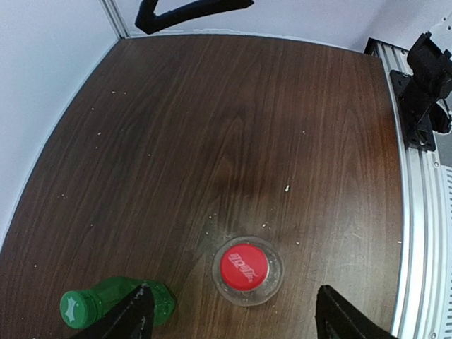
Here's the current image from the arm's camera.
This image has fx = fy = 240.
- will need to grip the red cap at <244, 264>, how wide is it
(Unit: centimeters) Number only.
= 2.9
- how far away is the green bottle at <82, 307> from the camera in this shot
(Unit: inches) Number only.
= 5.1
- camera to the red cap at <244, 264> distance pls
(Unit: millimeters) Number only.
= 136
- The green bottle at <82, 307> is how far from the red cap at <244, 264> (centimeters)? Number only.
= 12.2
